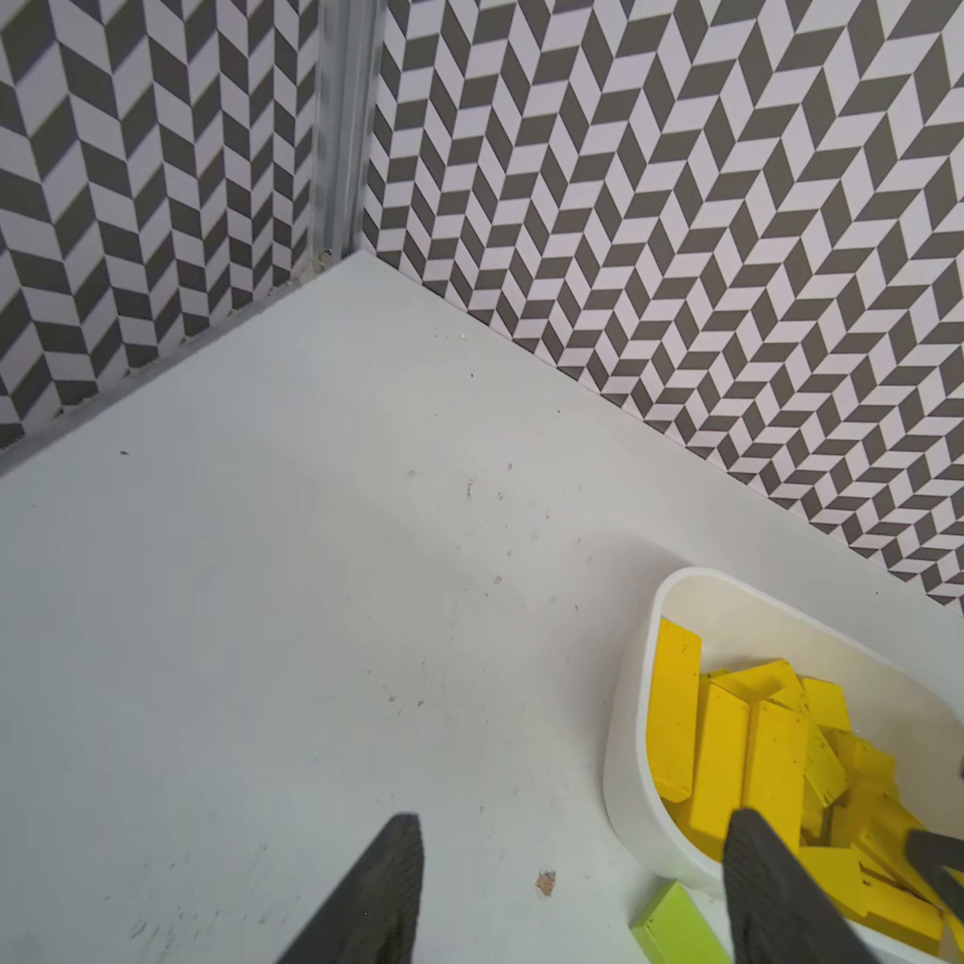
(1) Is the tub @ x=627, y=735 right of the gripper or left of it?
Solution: Hmm, right.
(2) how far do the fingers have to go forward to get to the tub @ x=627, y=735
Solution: About 0.129 m along the axis.
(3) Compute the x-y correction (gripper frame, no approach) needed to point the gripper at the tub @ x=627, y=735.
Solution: It's 0.041 m right and 0.122 m down.
